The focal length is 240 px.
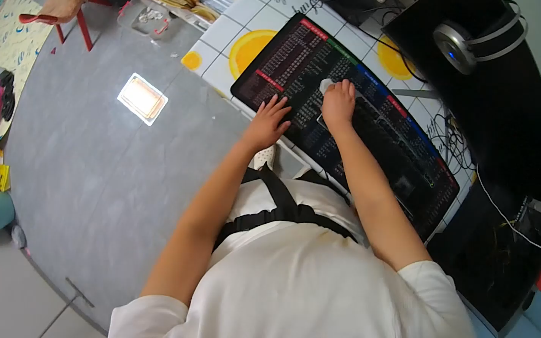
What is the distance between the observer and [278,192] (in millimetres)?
389

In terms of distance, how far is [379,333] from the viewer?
15.0 cm

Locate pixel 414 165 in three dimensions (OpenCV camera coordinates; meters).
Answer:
(0.400, -0.014, 0.561)

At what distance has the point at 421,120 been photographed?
559mm

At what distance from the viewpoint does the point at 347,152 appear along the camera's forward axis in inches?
15.83

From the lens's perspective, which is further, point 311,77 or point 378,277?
point 311,77

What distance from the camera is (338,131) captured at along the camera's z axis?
444 millimetres

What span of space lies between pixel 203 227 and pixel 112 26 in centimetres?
173.5

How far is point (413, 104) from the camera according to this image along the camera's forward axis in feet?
1.829

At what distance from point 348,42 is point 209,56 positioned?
0.366 m

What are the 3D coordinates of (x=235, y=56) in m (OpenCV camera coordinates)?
(-0.083, -0.277, 0.526)

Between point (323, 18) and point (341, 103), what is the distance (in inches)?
11.05

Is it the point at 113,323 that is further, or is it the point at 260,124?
the point at 260,124

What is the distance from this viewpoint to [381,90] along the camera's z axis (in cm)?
55.1

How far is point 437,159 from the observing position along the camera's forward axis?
0.569m

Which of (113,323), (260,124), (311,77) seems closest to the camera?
(113,323)

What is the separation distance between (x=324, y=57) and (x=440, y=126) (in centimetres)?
40.1

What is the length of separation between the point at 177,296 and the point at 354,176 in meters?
0.307

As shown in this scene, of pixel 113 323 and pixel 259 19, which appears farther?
pixel 259 19

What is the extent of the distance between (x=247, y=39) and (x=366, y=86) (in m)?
0.327

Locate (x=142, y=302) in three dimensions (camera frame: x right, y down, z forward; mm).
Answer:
(-138, 146, 198)

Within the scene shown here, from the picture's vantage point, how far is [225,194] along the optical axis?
0.365 metres

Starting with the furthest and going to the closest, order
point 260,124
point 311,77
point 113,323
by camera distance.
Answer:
point 311,77 > point 260,124 > point 113,323
